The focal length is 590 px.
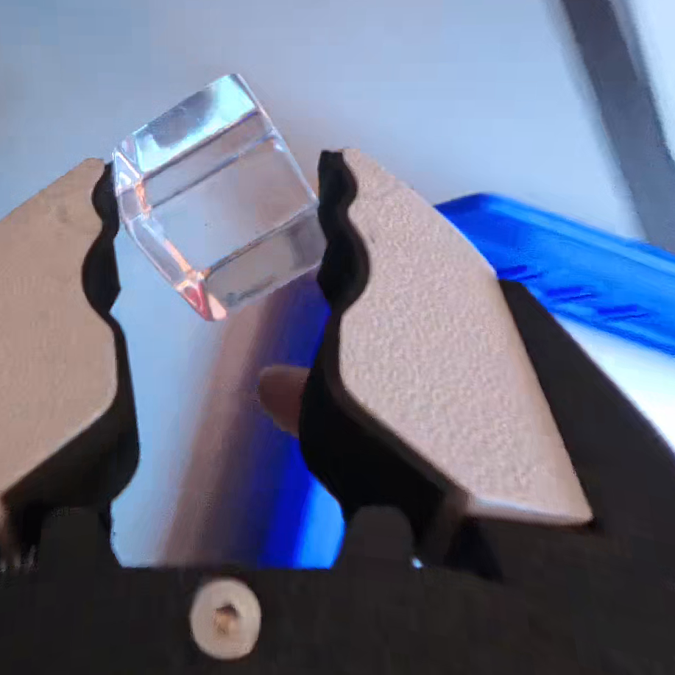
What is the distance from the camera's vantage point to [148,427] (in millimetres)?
246

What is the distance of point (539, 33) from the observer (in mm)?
324

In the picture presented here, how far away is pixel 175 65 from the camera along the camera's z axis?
0.248 meters

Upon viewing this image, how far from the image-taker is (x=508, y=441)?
7.7 cm

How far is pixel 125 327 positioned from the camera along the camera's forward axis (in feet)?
0.798

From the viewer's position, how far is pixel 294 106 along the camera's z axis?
0.888ft

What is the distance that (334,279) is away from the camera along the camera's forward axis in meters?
0.107
